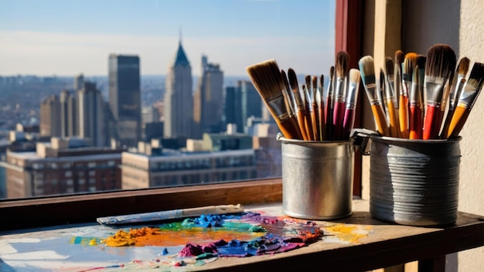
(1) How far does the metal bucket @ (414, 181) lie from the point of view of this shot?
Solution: 1036 mm
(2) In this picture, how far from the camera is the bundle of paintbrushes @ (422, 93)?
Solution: 1068 mm
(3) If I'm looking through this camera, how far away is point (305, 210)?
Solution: 1088 mm
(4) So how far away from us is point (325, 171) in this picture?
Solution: 1078 mm
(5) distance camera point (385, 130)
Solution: 1086 mm
